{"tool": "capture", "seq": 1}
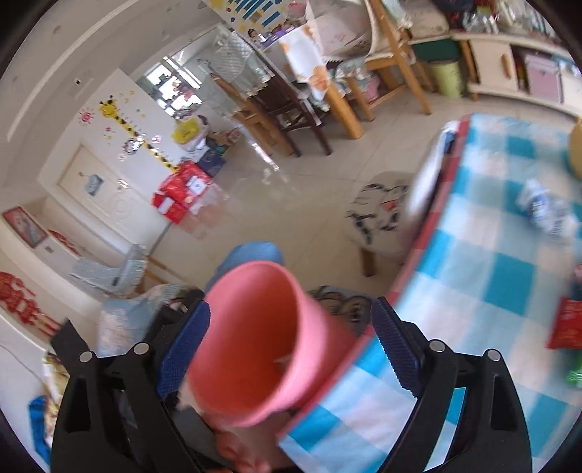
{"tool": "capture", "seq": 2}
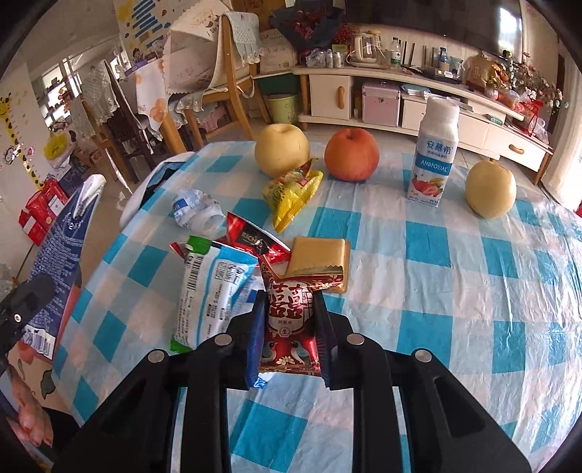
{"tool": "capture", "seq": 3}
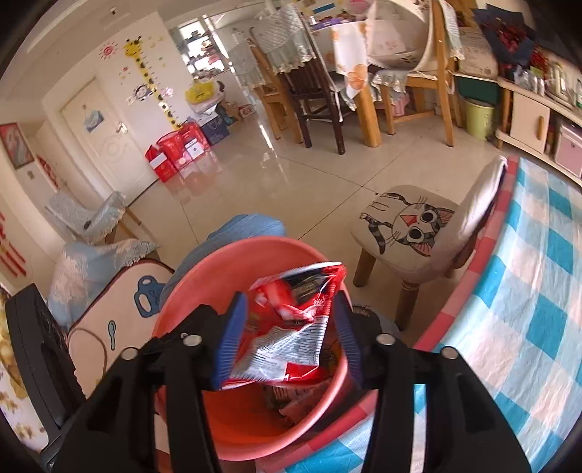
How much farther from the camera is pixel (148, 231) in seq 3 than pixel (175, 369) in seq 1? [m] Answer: 1.621 m
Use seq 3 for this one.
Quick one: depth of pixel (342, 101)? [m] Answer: 1.085 m
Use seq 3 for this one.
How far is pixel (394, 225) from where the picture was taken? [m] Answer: 0.484 m
